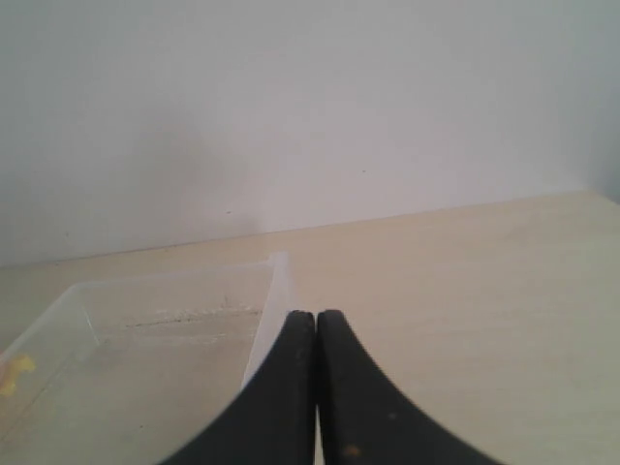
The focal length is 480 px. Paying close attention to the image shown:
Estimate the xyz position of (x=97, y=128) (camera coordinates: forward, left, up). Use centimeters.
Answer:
(64.0, 28.1, 11.3)

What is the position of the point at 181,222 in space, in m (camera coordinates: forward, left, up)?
(0.703, 0.187, -0.013)

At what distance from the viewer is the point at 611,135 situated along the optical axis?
62.8 cm

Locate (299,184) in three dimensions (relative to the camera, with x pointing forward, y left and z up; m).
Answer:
(0.670, 0.013, 0.041)

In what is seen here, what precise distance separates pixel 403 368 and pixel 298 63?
14.97 inches

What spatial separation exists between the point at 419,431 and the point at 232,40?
0.578 m

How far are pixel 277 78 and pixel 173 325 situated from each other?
1.052 ft

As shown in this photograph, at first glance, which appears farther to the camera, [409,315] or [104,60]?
[104,60]

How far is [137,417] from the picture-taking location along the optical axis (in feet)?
1.313

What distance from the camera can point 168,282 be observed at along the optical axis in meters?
0.492

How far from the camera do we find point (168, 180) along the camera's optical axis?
0.672 meters

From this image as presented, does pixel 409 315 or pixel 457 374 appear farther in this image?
pixel 409 315

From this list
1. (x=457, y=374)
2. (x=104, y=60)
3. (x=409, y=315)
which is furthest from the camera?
(x=104, y=60)

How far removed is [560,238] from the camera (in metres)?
0.564

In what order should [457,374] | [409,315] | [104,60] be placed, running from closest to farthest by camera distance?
[457,374], [409,315], [104,60]

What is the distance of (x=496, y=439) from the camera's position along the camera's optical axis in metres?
0.324

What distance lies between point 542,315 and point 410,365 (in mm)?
138

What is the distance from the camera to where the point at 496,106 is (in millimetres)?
612

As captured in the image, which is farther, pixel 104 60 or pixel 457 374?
pixel 104 60

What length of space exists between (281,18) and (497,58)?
26.6 cm

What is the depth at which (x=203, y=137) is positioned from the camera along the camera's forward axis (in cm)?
64.1

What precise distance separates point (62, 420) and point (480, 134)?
22.10 inches

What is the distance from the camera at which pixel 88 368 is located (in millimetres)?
467
